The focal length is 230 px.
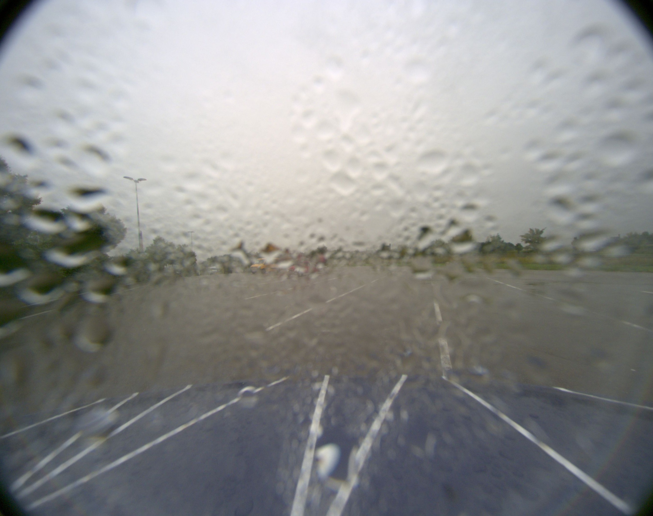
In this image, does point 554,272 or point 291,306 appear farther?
point 554,272

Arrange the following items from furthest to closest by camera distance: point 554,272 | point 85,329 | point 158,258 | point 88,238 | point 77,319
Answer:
point 158,258 → point 554,272 → point 88,238 → point 77,319 → point 85,329

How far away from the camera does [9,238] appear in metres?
8.96

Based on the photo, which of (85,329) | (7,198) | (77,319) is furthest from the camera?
(7,198)

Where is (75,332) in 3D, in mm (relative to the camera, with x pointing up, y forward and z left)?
(-1857, 5957, 6553)

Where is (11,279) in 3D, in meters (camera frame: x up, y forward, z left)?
(-0.75, 9.18, 12.64)

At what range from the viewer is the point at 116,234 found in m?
15.6

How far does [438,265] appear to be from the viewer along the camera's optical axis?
95.2 feet

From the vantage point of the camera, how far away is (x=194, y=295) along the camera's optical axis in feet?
38.6

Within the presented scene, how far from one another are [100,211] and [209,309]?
15.1m

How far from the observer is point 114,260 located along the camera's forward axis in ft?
59.3

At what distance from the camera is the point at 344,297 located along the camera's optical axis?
31.9 ft

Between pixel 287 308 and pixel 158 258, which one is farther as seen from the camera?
pixel 158 258

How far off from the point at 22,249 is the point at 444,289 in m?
19.7

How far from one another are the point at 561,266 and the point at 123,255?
120ft

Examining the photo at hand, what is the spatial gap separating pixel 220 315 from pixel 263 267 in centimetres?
2673

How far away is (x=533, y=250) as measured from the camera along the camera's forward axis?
58077mm

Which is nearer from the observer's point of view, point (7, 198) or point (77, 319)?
point (77, 319)

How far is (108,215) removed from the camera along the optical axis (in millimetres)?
16411

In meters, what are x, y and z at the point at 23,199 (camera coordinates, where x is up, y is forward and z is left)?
(2.43, 9.09, 12.06)

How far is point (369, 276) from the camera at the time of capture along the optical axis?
2083cm

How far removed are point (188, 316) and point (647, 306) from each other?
1378 centimetres

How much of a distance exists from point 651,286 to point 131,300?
23.5 metres
